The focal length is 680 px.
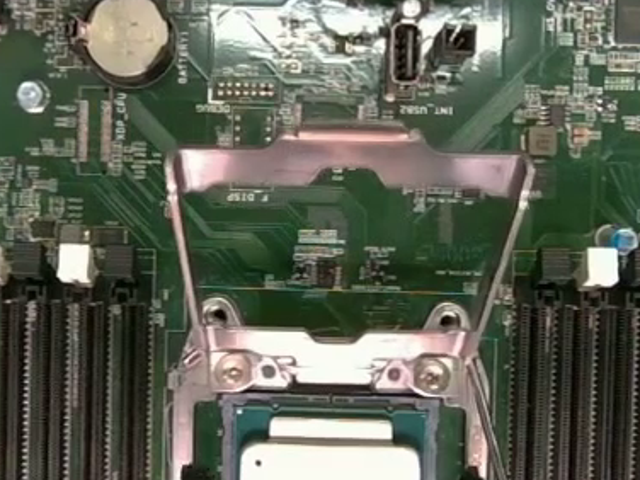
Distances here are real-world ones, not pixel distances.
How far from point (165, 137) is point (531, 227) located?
0.303 ft

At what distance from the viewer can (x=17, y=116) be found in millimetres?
165

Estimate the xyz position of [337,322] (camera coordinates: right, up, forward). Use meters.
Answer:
(0.004, -0.020, 0.165)

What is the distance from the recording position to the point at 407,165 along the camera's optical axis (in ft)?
0.544

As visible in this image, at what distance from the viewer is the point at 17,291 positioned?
154 mm

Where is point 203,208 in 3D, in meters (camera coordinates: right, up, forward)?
(-0.029, 0.008, 0.165)

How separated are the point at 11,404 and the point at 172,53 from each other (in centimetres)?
9.4

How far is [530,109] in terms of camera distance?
167 mm

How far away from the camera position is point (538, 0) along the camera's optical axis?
16.8 centimetres

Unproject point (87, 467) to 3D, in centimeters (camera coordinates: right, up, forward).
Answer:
(-5.7, -5.6, 16.1)

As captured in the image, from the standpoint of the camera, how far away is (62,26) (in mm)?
166

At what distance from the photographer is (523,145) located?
0.167 m

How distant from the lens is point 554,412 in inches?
6.41

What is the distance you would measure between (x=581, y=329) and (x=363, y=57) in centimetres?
8.4

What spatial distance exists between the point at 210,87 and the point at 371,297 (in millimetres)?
65

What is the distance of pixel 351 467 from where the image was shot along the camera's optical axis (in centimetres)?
15.6

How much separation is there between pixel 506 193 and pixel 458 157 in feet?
0.048

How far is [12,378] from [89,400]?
19 millimetres
